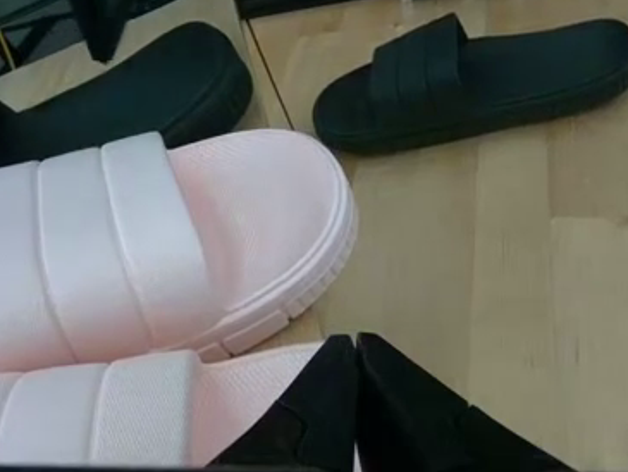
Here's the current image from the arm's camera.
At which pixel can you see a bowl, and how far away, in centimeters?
Not found.
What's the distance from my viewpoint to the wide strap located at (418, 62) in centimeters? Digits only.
40.9
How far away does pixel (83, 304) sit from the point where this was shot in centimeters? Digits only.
16.5
